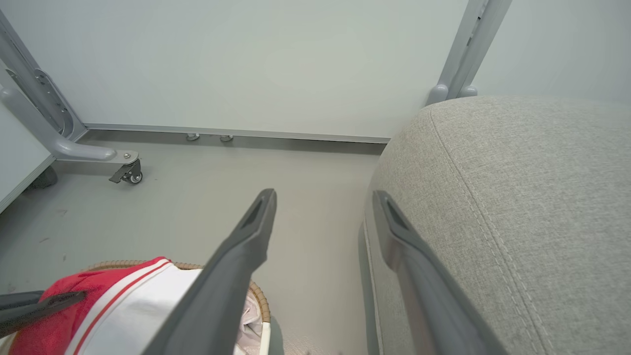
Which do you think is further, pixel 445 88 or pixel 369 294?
pixel 445 88

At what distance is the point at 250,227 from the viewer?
86 mm

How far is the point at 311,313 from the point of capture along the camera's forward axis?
42.6 cm

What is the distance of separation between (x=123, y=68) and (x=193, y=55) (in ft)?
0.601

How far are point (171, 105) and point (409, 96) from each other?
0.599m

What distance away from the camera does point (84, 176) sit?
2.094ft

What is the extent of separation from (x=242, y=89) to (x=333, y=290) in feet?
1.610

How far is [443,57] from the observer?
508 mm

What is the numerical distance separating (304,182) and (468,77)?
0.455 meters

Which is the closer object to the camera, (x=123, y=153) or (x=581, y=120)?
(x=581, y=120)

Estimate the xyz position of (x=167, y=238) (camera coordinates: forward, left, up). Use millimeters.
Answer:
(519, 321, -135)

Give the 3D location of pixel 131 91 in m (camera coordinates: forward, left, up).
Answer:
(0.593, 0.461, 0.214)

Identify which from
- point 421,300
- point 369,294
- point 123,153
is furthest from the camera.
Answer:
point 123,153

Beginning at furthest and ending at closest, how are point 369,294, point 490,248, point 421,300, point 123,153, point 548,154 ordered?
1. point 123,153
2. point 369,294
3. point 548,154
4. point 490,248
5. point 421,300

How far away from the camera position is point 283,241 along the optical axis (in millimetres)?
522

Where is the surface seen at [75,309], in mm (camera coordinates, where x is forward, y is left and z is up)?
(232, 244, -136)

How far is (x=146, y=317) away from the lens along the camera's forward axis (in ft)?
0.786

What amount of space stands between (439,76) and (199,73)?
1.800ft

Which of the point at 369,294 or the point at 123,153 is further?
the point at 123,153

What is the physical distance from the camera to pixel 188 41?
50.4 cm

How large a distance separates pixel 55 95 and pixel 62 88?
2.8 cm

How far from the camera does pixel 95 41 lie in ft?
1.653

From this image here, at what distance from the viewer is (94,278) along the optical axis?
0.244 meters
